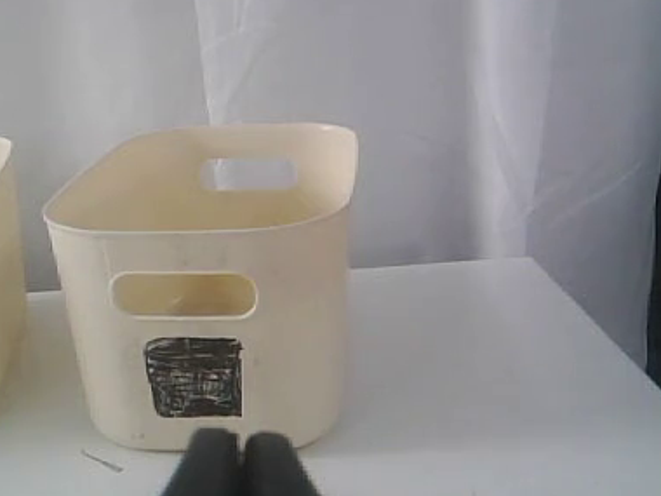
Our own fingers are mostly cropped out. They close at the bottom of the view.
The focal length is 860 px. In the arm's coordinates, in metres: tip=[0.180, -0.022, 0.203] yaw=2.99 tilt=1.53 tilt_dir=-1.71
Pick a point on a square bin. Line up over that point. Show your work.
Square bin: at (209, 268)
Going straight down, the gripper lands: below the picture
Offset right in the picture: about -0.025 m
Offset up in the picture: about 0.323 m
Picture right, in the arm's axes = (cos(yaw), sin(yaw)) = (cos(2.99), sin(2.99)) = (-0.989, 0.151)
Picture up, in the arm's axes = (-sin(yaw), cos(yaw)) = (-0.151, -0.989)
Move = offset right * picture right + offset up * picture up = -0.025 * (-0.989, 0.151) + 0.323 * (-0.151, -0.989) = (-0.024, -0.323) m
Target = tip + move = (0.180, -0.022) + (-0.024, -0.323) = (0.156, -0.345) m
Distance to move = sqrt((-0.024)^2 + (-0.323)^2) = 0.324 m
Already lined up (within 0.02 m)? 0.324 >= 0.02, so no
